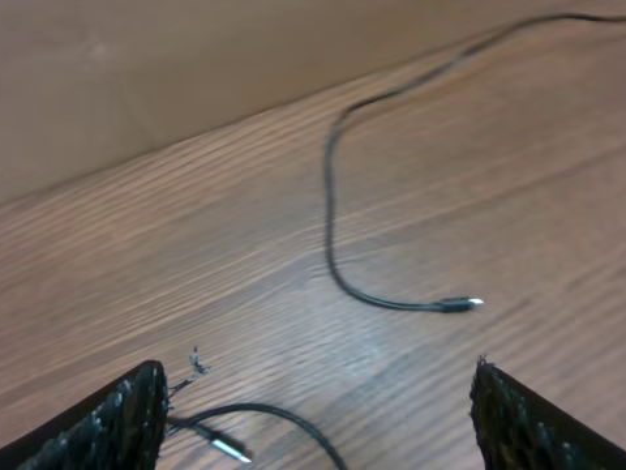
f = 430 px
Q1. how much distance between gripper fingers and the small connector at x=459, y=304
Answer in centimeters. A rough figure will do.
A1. 25

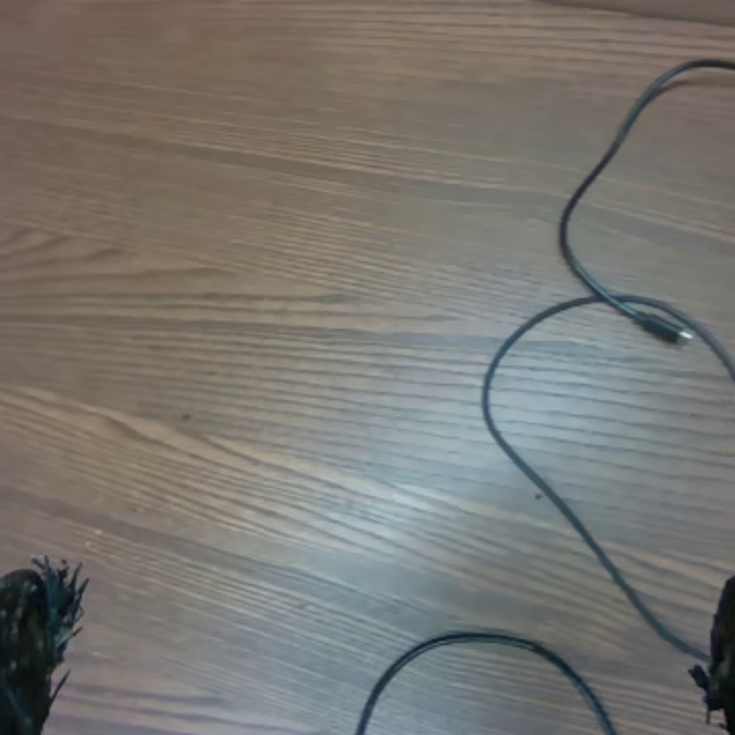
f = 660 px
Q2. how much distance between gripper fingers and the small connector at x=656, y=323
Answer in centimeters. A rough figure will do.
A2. 39

